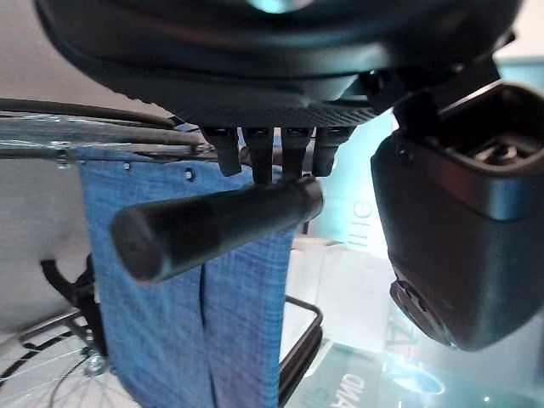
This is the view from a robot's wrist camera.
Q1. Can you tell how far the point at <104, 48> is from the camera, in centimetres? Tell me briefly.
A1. Along the camera's viewing axis, the point at <104, 48> is 4.9cm out.

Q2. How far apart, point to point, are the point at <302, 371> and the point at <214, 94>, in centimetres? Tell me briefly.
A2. The actual distance between the point at <302, 371> and the point at <214, 94> is close to 62.7cm.

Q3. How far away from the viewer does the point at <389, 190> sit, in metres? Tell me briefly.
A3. Looking through the camera, the point at <389, 190> is about 0.073m away.

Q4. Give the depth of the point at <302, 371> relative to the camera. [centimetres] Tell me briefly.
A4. The point at <302, 371> is at a depth of 56.3cm.

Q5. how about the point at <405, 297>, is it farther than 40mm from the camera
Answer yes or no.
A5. Yes

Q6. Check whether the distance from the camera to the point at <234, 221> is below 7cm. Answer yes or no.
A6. No

